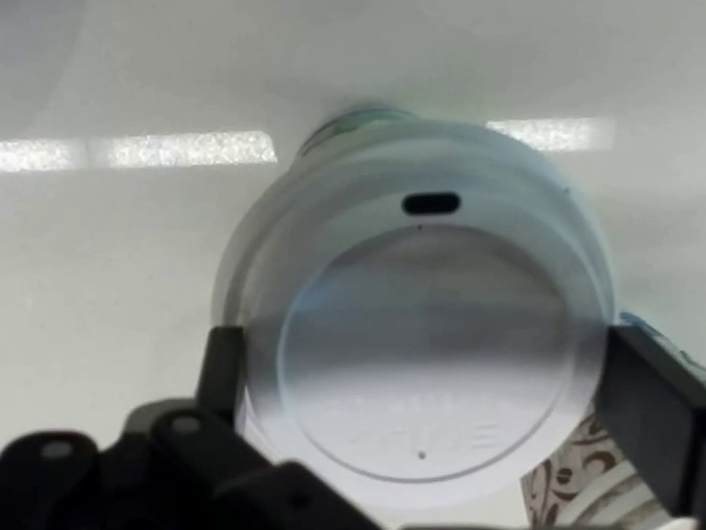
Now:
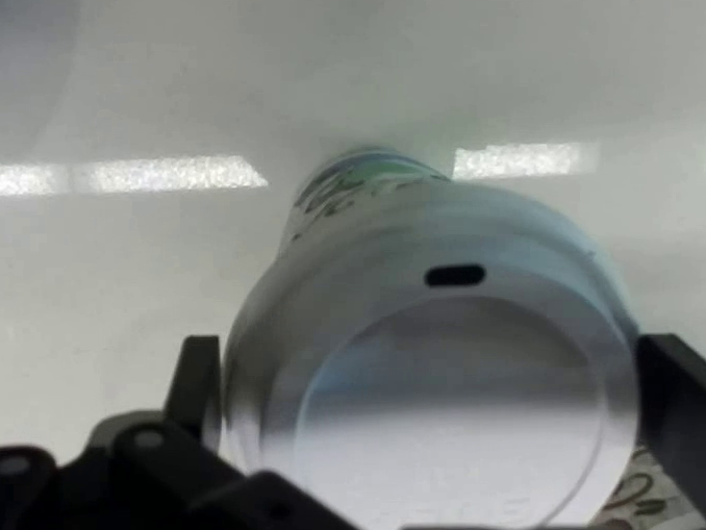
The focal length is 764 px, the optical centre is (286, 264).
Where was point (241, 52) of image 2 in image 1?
[247, 17]
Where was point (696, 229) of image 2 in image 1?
[692, 197]
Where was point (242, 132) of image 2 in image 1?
[248, 96]
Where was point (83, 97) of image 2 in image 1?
[95, 59]
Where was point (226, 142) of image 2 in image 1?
[233, 105]
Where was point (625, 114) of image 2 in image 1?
[624, 81]
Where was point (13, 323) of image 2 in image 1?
[27, 278]
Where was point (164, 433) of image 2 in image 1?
on the gripper
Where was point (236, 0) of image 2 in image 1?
out of view
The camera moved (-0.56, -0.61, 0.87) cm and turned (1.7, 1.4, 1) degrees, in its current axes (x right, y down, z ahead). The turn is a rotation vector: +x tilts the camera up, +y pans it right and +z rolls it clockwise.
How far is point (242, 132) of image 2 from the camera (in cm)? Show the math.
Match in image 1: (248, 96)
Lens distortion: small
Corrected for the turn = (248, 96) rotated by (-1.7, -1.4, -1) degrees = (227, 120)
Disparity in x = 227 - 242 = -15 px
Pixels from centre = 227 - 286 = -59 px
Depth = (focal length * move right - pixels from centre * move ahead) / disparity = (764 * (-0.56) - (-59) * 0.87) / (-15) = (-427.84 - (-51.33)) / (-15) = -376.51 / (-15) = 25.1 cm
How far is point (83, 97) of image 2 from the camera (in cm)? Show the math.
Match in image 1: (95, 59)
Lens distortion: small
Corrected for the turn = (95, 59) rotated by (-1.7, -1.4, -1) degrees = (73, 85)
Disparity in y = 85 - 97 = -12 px
Pixels from centre = 85 - 264 = -179 px
Depth = (focal length * move down - pixels from centre * move ahead) / disparity = (764 * (-0.61) - (-179) * 0.87) / (-12) = (-466.04 - (-155.73)) / (-12) = -310.31 / (-12) = 25.9 cm
